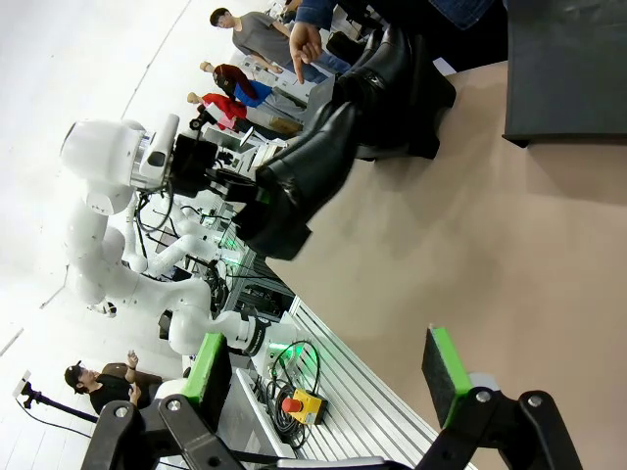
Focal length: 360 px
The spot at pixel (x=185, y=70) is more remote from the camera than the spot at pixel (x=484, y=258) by 253 cm.
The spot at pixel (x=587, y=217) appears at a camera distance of 33 cm.
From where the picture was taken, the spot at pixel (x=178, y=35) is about 289 cm away.
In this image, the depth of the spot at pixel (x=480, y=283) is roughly 49 cm.
